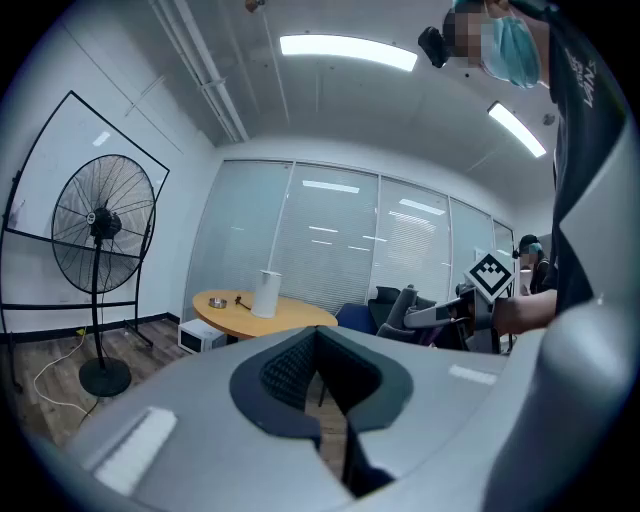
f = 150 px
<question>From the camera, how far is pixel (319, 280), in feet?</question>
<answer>5.1 feet</answer>
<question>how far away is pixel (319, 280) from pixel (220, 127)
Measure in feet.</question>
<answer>9.0 feet</answer>
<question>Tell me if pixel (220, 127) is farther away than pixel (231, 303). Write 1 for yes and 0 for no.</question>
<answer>1</answer>
